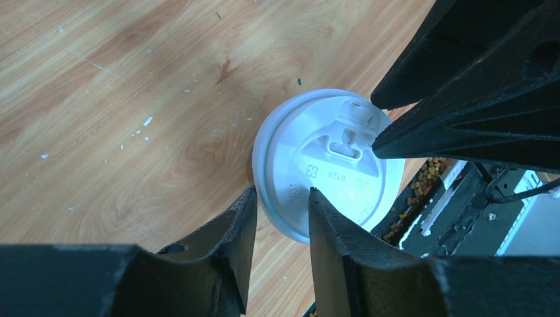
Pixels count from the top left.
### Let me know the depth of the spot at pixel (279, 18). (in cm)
25.7

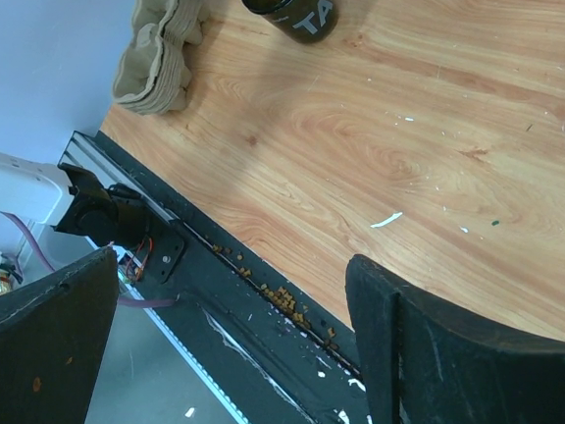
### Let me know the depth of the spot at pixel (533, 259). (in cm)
35.9

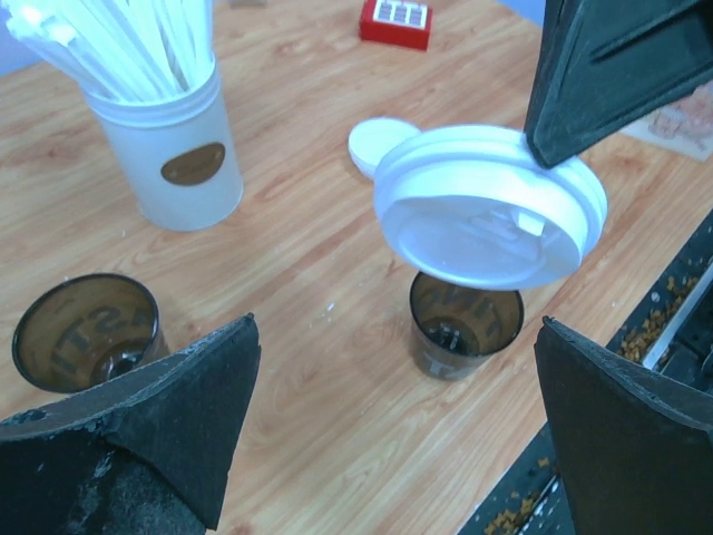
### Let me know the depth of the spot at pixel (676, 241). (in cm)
52.4

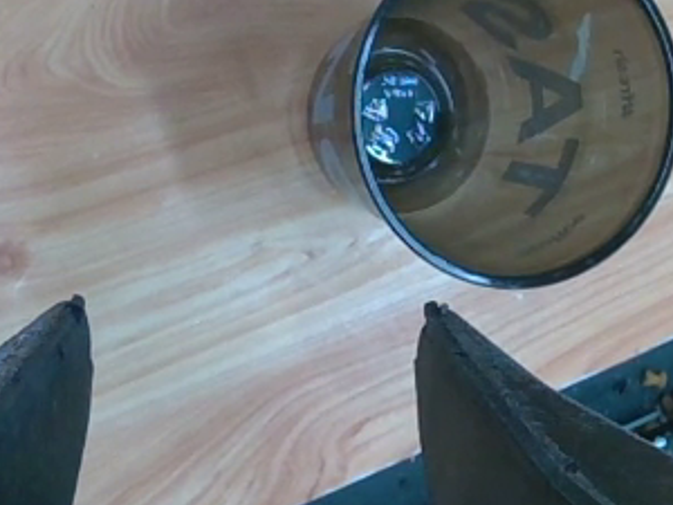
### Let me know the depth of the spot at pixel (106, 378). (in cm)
31.1

